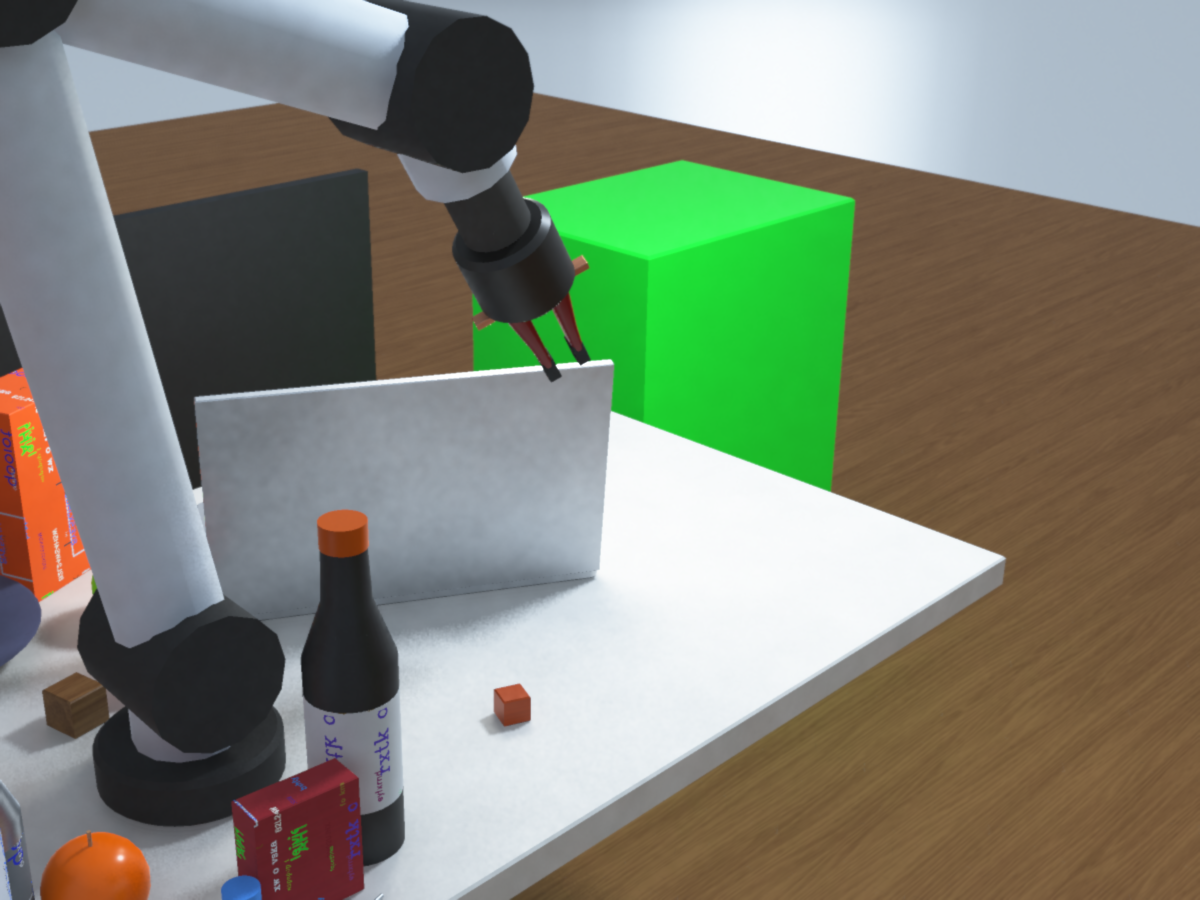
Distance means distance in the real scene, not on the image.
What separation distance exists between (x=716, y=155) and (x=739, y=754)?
12.682 ft

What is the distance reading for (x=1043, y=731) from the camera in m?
2.286

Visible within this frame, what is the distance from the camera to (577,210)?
2.238m

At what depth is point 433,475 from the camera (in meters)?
1.257

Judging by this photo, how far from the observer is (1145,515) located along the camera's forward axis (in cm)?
297.2

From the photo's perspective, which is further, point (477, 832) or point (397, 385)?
point (397, 385)

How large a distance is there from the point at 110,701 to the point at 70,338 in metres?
0.380

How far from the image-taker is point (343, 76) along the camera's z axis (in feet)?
3.066

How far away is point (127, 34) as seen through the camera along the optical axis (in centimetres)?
85.3

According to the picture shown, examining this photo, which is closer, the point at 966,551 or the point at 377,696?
the point at 377,696

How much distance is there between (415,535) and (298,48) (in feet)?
1.579

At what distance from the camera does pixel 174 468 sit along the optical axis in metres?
0.962

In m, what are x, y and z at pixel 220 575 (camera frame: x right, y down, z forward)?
(-0.303, 0.100, 1.246)

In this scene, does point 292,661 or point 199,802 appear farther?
point 292,661

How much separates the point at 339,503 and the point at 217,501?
0.095 m

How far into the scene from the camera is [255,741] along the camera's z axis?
106.1 centimetres

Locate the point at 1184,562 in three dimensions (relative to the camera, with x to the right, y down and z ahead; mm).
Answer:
(1047, 202, 2795)
